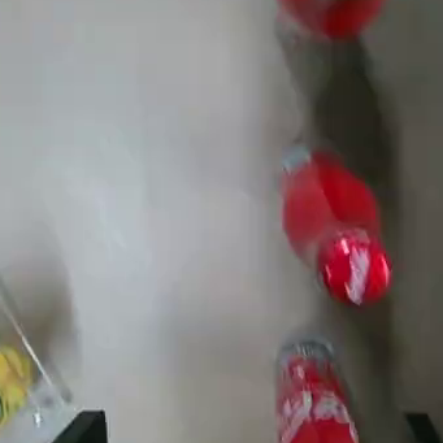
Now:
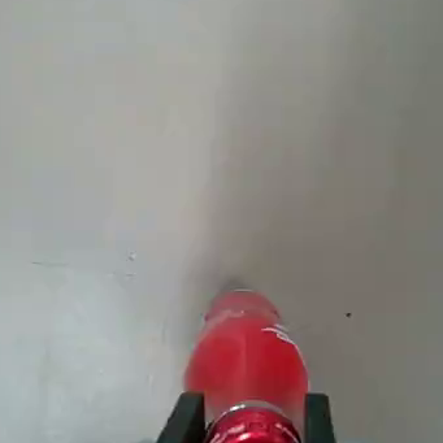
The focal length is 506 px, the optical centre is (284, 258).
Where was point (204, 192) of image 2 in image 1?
out of view
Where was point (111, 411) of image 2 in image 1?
[202, 104]
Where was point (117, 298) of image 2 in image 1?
out of view
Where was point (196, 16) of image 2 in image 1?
out of view
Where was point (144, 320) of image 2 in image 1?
[216, 9]
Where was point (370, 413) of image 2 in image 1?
[436, 72]
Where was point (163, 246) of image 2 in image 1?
out of view
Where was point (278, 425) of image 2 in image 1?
moved
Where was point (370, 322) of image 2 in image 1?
out of view
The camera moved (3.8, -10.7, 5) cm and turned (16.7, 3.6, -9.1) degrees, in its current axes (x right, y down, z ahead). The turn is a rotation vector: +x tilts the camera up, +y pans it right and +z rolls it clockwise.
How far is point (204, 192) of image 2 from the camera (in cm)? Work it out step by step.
In image 1: out of view, so can't triangulate
Depth ≈ 30.7 cm
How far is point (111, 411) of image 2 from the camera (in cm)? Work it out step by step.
In image 1: (202, 104)
Lens distortion: small
With the camera's turn undone = (202, 104) rotated by (-16.7, -3.6, 9.1) degrees = (187, 242)
Shift in y = 242 - 411 = -169 px
Pixels from centre = 242 - 258 = -16 px
Depth = (focal length · move down - pixels from centre · move ahead) / shift = (506 · (-10.7) - (-16) · 5) / (-169) = (-5414.2 - (-80)) / (-169) = -5334.2 / (-169) = 31.6 cm
